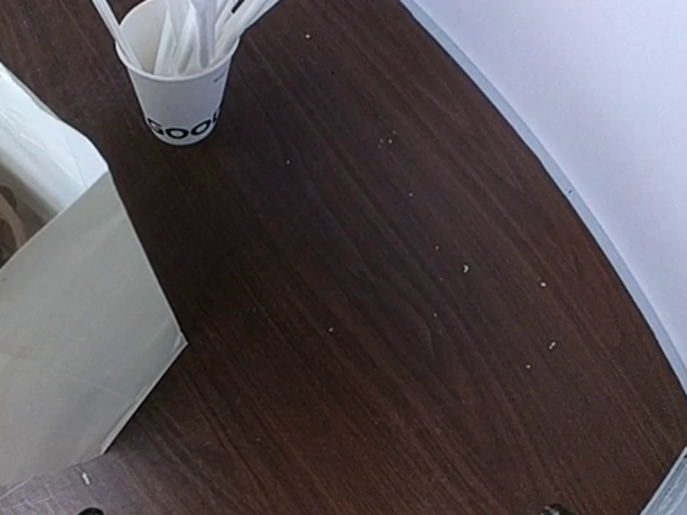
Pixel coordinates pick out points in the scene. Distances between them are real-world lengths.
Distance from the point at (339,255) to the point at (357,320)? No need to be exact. 0.06 m
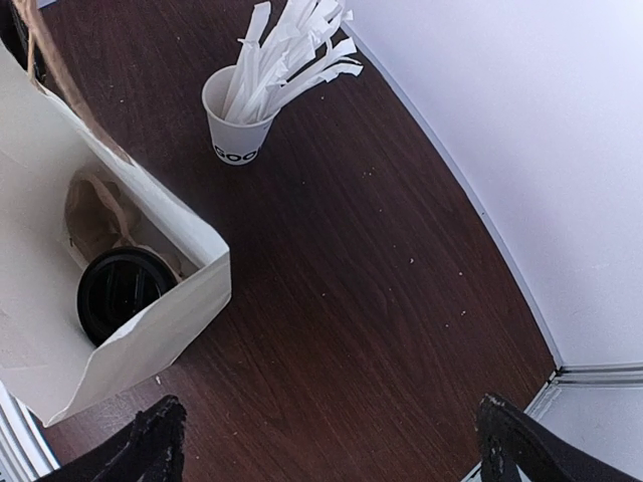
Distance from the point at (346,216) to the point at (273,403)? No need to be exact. 0.25 m
